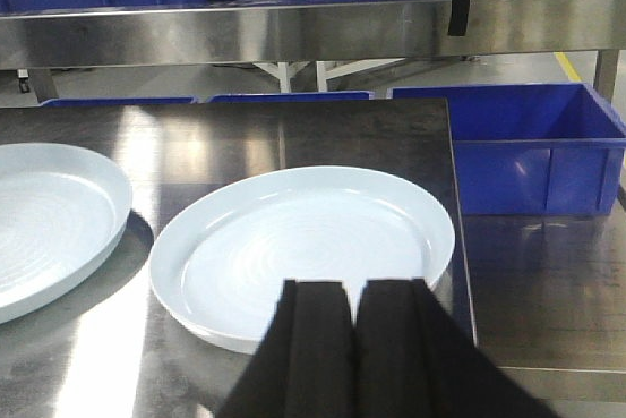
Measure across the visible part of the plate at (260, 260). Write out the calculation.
Actual span ≈ 18.0 cm
Edges: (158, 298), (434, 197)
Span in the image = √((434 − 158)² + (298 − 197)²) = 294 px
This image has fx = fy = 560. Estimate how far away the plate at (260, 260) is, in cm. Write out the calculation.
Depth = focal length × actual span ÷ span in the image = 560 × 18.0 ÷ 294 = 34.3 cm
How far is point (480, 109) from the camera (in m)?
1.297
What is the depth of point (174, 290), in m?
0.320
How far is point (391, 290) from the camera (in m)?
0.110
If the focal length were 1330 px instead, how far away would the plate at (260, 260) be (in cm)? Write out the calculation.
Depth = focal length × actual span ÷ span in the image = 1330 × 18.0 ÷ 294 = 81.4 cm
